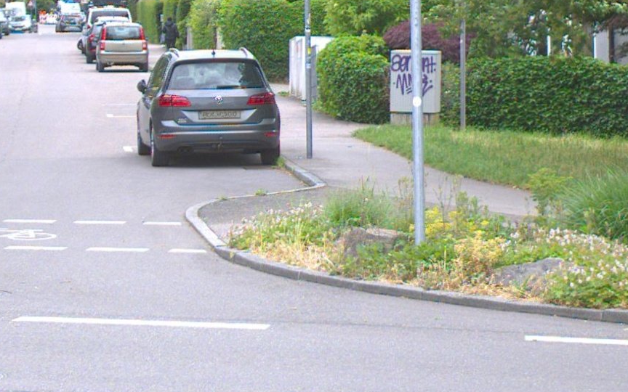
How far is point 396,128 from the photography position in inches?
1533

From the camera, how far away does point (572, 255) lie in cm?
1690

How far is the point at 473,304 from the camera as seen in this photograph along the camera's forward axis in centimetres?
1665

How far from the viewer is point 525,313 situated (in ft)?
53.3

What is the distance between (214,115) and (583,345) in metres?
19.1

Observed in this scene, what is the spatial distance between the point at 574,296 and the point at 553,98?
27211mm

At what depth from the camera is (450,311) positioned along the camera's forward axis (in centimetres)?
1633

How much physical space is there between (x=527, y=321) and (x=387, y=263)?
2280mm

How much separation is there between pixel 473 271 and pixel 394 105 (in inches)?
1060

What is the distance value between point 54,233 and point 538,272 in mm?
6836

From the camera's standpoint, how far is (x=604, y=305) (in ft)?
52.3

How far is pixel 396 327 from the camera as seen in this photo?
591 inches

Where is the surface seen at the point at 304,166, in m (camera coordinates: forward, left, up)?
(33.07, 0.12, 0.39)

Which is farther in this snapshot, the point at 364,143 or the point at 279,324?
the point at 364,143

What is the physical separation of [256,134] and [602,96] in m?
11.3

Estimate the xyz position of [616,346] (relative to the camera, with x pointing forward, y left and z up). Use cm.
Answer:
(1438, -173, -86)

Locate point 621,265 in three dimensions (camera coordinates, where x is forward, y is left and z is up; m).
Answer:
(16.60, -2.04, -0.45)

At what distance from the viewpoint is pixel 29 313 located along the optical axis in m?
15.2

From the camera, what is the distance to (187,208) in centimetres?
2613
